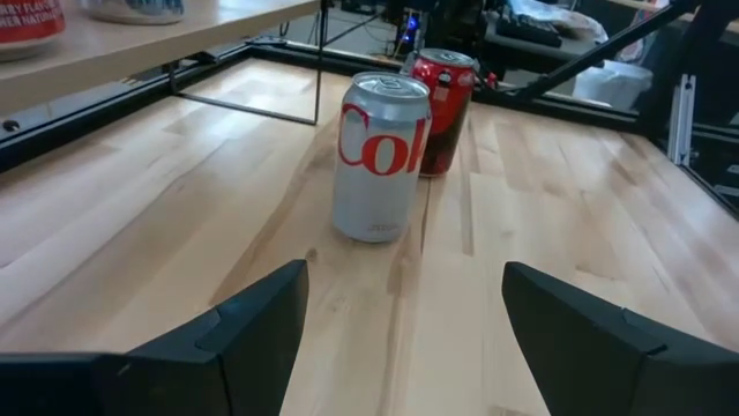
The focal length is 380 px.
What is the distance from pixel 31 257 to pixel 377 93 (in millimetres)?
258

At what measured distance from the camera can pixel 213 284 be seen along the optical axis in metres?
0.255

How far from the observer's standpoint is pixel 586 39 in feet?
3.329

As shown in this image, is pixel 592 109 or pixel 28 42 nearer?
pixel 28 42

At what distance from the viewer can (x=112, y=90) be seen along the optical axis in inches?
17.64

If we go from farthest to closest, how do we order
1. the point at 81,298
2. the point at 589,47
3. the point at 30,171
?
1. the point at 589,47
2. the point at 30,171
3. the point at 81,298

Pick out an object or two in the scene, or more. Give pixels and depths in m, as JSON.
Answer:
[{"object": "silver Diet Coke can", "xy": [378, 156], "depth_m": 0.259}, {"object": "red Coke can", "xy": [445, 94], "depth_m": 0.356}]

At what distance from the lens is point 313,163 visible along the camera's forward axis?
1.340 ft

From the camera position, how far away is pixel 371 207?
283mm

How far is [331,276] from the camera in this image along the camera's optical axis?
0.276 m

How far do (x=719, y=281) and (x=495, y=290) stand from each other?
225 mm

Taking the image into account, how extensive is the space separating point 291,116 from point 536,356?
474 mm

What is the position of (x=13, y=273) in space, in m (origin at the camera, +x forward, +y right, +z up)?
(0.239, -0.232, -0.040)

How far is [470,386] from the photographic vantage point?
0.220m

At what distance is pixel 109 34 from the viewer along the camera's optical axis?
0.181m

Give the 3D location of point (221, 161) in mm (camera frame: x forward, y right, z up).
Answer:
(385, -157, 52)

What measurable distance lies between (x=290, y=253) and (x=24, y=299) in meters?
0.163

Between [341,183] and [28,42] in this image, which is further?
[341,183]
